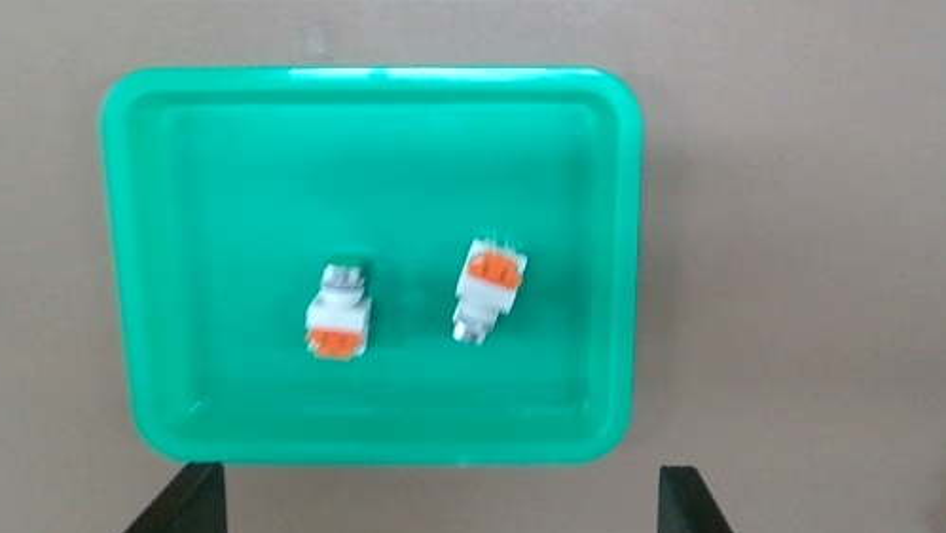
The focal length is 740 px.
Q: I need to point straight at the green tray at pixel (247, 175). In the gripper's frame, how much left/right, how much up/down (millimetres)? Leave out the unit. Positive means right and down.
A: -150, -53
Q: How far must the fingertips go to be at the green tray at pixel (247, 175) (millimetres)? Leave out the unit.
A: 360
